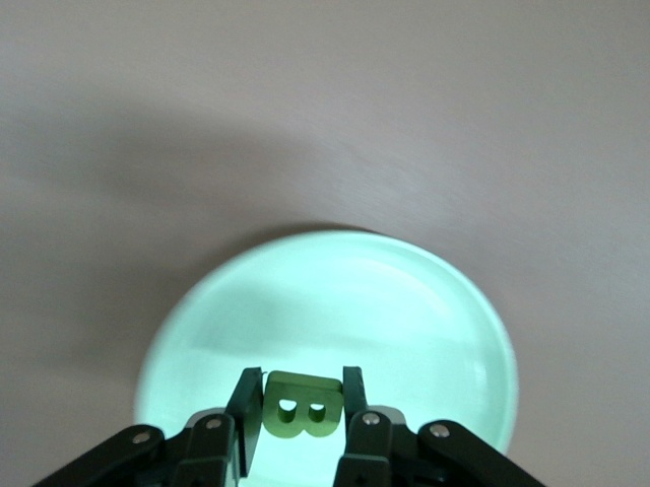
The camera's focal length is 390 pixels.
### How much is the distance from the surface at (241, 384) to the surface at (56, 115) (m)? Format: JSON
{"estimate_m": 0.155}

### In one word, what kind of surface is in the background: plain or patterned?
Plain

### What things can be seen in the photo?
A pale mint round plate, a green letter B and a black two-fingered gripper are in view.

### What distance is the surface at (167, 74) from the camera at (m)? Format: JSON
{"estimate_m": 0.189}

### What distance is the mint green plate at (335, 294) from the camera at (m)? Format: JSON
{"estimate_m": 0.213}

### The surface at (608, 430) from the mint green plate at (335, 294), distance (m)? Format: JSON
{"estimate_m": 0.214}

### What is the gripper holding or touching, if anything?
The gripper is holding a green letter B between its fingers.

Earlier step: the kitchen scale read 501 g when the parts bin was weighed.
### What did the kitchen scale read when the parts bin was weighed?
501 g

